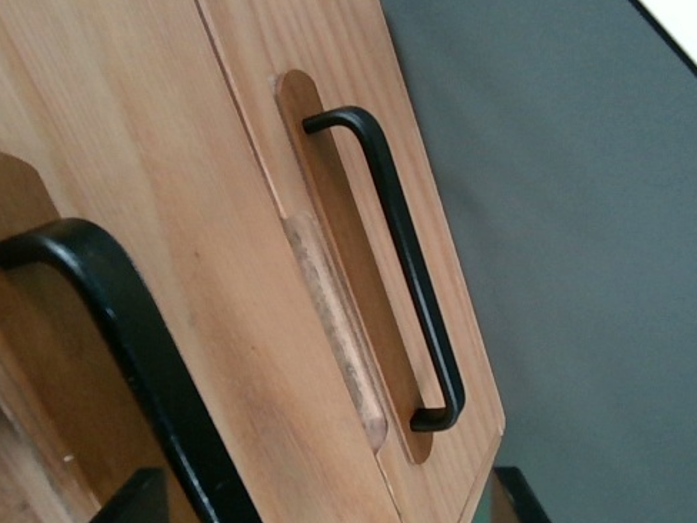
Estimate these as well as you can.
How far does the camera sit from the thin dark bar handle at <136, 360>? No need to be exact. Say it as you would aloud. One hundred twenty-three millimetres
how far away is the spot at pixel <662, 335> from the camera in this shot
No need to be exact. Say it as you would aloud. Three hundred thirty-eight millimetres
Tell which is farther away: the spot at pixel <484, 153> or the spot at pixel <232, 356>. The spot at pixel <484, 153>
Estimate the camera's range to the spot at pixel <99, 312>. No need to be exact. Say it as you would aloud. One hundred twenty millimetres
